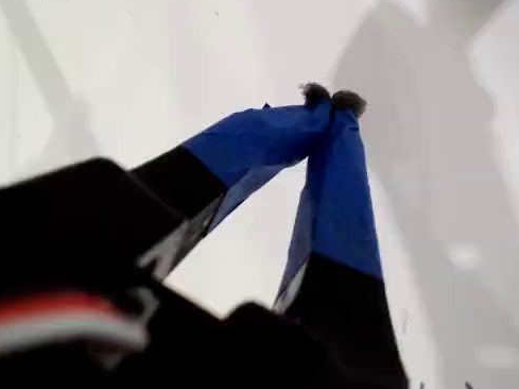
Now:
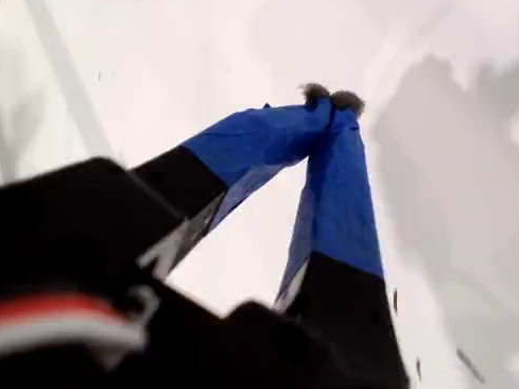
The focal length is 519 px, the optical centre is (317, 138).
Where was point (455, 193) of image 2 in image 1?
[478, 232]
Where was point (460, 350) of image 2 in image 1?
[465, 380]
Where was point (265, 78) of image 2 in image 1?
[260, 62]
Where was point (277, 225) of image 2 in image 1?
[270, 225]
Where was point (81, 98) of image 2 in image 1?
[22, 38]
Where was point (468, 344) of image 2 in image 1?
[475, 377]
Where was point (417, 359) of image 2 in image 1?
[419, 379]
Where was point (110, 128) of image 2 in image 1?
[63, 80]
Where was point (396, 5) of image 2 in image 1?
[430, 11]
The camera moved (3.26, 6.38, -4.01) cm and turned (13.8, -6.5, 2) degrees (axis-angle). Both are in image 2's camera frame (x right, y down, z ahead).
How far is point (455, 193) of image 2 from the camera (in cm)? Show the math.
In image 1: (478, 232)
Lens distortion: small
With the camera's turn undone = (478, 232) rotated by (-13.8, 6.5, -2) degrees = (567, 370)
Disparity in y = 370 − 193 = 177 px
Pixels from centre = 370 − 138 = 232 px
Depth = (focal length × move down − pixels from centre × move ahead) ÷ disparity = (519 × 6.38 − 232 × (-4.01)) ÷ 177 = (3311.22 − (-930.32)) ÷ 177 = 4241.54 ÷ 177 = 24.0 cm
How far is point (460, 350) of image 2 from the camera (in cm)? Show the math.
In image 1: (465, 380)
Lens distortion: small
With the camera's turn undone = (465, 380) rotated by (-13.8, 6.5, -2) degrees = (575, 564)
Disparity in y = 564 − 350 = 214 px
Pixels from centre = 564 − 138 = 426 px
Depth = (focal length × move down − pixels from centre × move ahead) ÷ disparity = (519 × 6.38 − 426 × (-4.01)) ÷ 214 = (3311.22 − (-1708.26)) ÷ 214 = 5019.48 ÷ 214 = 23.5 cm
